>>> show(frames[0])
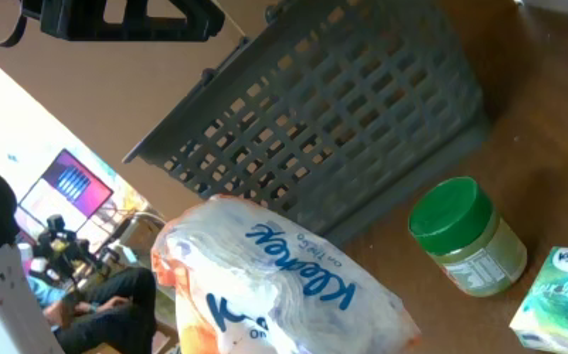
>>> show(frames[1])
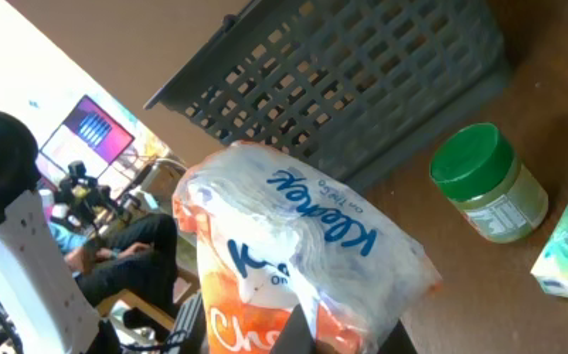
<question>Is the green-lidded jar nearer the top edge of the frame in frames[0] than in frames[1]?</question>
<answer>no</answer>
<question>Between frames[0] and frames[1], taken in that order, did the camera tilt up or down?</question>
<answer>down</answer>
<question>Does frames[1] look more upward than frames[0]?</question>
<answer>no</answer>
